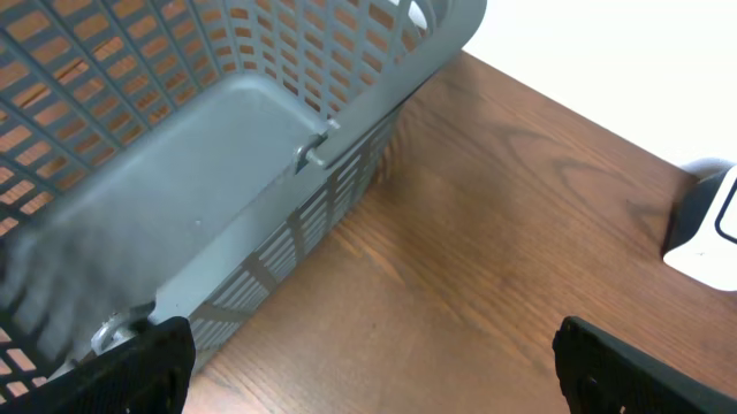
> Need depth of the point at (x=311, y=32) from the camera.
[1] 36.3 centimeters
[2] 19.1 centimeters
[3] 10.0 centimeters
1
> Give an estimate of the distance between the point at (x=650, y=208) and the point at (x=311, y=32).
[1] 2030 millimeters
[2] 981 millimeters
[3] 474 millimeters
3
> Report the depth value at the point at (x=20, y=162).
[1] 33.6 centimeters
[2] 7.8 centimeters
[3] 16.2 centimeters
1
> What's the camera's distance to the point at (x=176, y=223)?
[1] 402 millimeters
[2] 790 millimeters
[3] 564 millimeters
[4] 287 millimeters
1
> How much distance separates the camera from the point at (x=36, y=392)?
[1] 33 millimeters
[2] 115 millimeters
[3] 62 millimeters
3
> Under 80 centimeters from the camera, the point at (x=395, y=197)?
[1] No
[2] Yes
2
